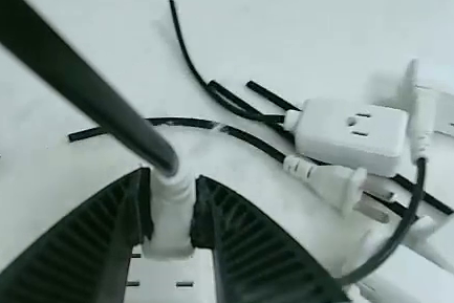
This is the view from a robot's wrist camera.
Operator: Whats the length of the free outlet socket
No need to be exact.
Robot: 2 inches
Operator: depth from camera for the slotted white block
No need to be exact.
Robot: 8 inches
